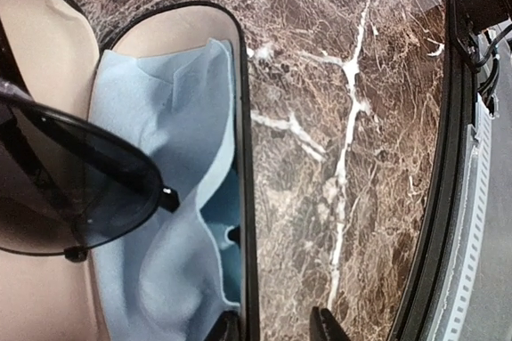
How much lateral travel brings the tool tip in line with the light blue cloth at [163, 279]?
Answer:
3.6 cm left
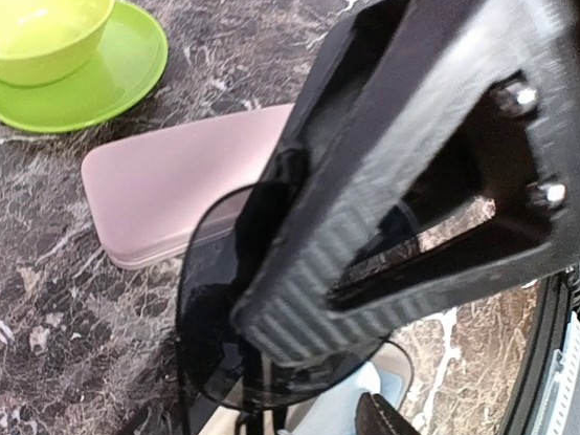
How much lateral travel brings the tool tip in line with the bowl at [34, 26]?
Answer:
18.5 cm left
